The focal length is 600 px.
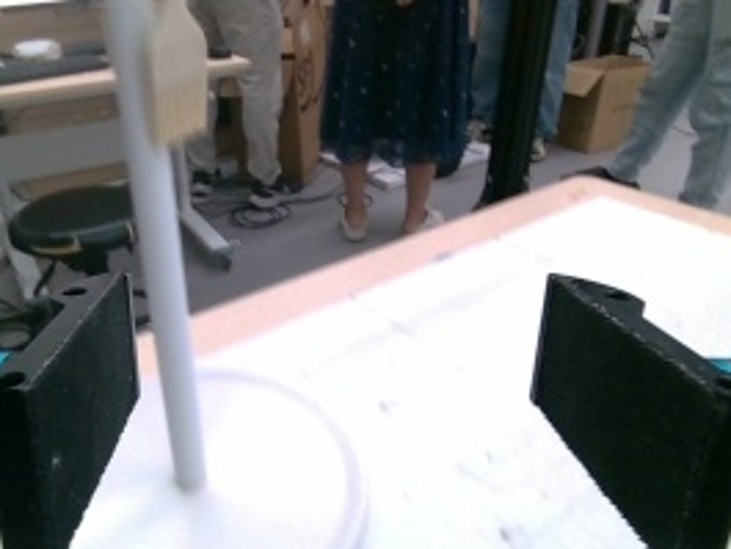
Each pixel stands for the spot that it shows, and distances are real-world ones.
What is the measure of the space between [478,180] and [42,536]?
102.55 inches

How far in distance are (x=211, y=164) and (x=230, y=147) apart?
0.140 metres

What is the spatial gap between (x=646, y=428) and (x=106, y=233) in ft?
3.877

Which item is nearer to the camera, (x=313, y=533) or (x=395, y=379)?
(x=313, y=533)

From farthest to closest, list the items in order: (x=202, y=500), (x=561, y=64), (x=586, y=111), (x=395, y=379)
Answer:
(x=586, y=111)
(x=561, y=64)
(x=395, y=379)
(x=202, y=500)

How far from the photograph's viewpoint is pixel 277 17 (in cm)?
208.8

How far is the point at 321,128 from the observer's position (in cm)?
193.1

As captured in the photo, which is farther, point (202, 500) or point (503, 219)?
point (503, 219)

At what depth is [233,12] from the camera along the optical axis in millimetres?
1964

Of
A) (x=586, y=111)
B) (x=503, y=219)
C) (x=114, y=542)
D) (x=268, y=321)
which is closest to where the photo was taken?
(x=114, y=542)

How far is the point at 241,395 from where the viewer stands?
411mm

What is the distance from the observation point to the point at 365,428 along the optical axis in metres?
0.408

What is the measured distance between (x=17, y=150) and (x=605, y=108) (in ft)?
7.931

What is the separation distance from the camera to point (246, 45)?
2032mm

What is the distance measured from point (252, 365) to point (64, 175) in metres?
1.708

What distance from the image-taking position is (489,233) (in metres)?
0.691

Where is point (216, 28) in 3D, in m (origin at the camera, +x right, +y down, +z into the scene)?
(-0.510, -0.840, 2.000)

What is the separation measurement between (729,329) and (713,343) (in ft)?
0.096

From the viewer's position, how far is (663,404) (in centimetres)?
7.7

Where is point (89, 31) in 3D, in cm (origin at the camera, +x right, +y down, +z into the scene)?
(-85.4, -75.6, 175.8)

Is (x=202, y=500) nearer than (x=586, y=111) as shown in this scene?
Yes

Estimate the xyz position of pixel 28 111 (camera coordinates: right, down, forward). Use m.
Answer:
(-1.030, -0.502, 1.710)

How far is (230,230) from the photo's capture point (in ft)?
7.151
